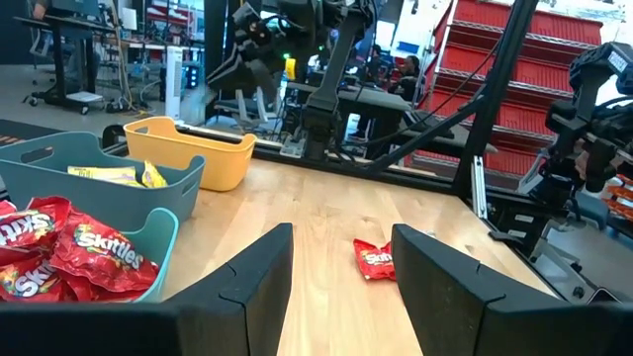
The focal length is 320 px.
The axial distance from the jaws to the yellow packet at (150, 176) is 29.3 cm.
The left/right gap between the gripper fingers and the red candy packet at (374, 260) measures 6.1 cm to the right.
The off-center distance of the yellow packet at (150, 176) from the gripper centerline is 22.9 cm to the left.
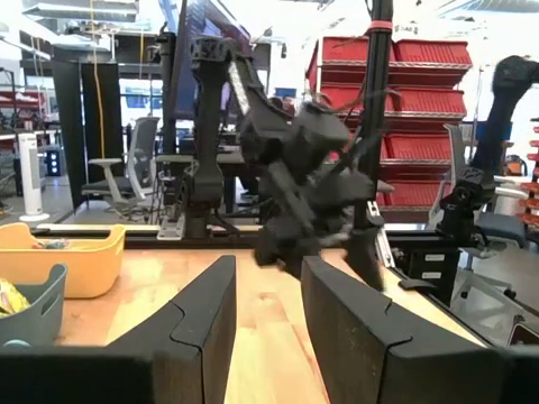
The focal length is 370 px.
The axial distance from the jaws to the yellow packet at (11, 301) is 25.1 cm.
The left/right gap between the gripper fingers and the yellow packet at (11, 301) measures 27.4 cm to the left.
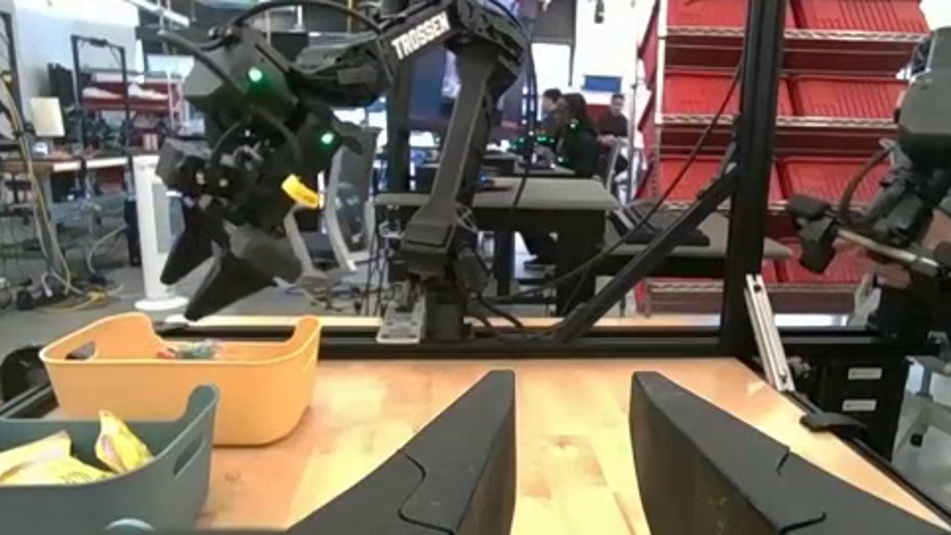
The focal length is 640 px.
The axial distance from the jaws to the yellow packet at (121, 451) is 25.1 cm.
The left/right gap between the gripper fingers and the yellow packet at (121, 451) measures 27.4 cm to the left.
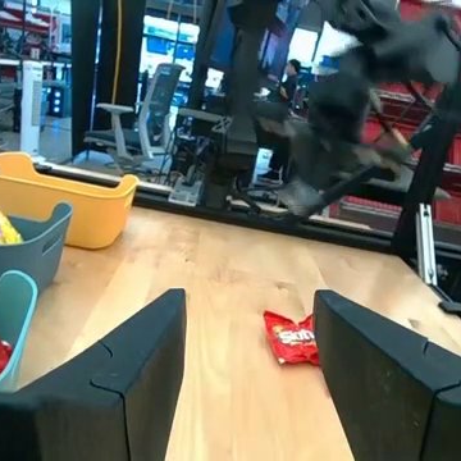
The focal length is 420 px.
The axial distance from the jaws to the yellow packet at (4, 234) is 28.7 cm.
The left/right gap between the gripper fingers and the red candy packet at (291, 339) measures 6.0 cm to the right.
